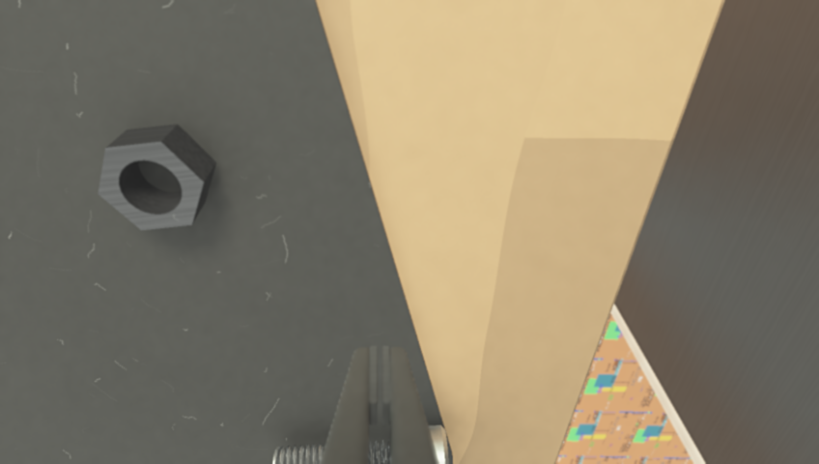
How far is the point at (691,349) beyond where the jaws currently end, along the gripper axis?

24.0 cm

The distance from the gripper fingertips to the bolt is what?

11.3 cm

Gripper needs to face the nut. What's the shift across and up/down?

6.9 cm left, 1.4 cm up

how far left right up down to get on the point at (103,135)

7.8 cm left, 3.0 cm up

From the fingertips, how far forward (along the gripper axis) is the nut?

5.5 cm

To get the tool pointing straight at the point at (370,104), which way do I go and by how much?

0.2 cm left, 3.8 cm up

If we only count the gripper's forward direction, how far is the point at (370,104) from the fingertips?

6.3 cm

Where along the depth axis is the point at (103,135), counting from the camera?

15.2 cm

